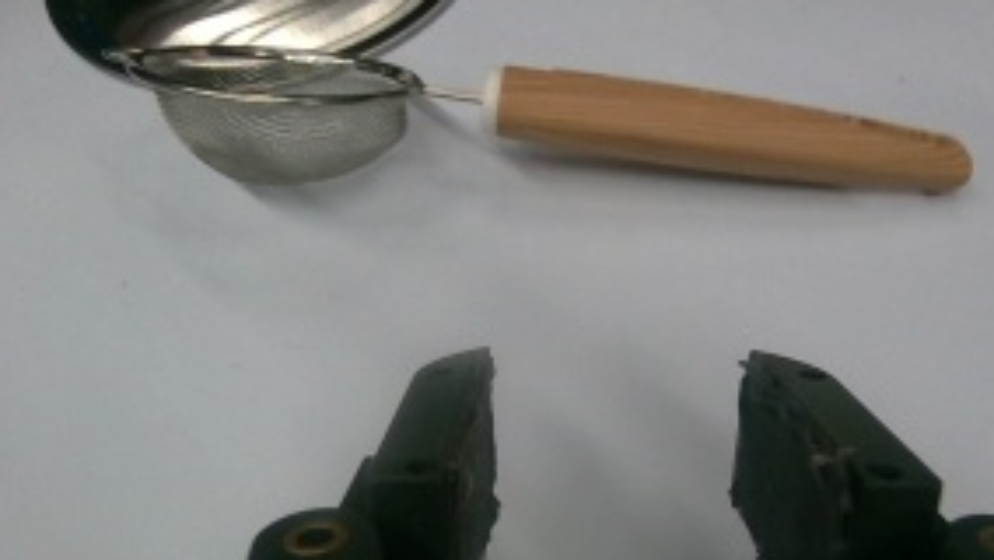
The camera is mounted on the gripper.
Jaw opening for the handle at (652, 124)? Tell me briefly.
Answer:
Maybe 18 mm.
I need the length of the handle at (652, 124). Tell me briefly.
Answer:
Looks like 122 mm.
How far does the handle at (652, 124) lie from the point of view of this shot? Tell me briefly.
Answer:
Somewhere near 184 mm.
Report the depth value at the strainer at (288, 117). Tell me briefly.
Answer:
About 169 mm.
